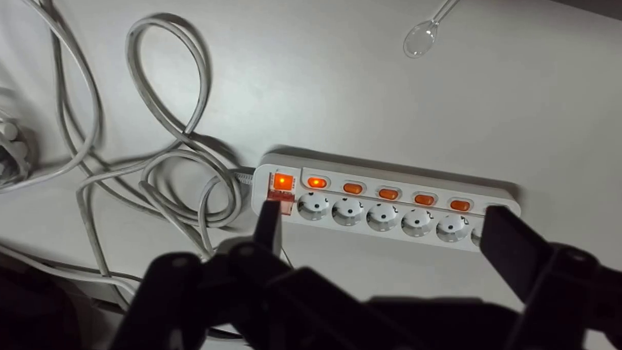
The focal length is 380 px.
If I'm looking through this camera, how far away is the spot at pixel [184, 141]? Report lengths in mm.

Roughly 453 mm

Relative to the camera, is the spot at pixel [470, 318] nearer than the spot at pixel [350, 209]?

Yes

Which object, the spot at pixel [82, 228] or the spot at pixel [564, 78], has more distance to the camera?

The spot at pixel [82, 228]

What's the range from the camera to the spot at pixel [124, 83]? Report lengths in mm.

Roughly 443 mm

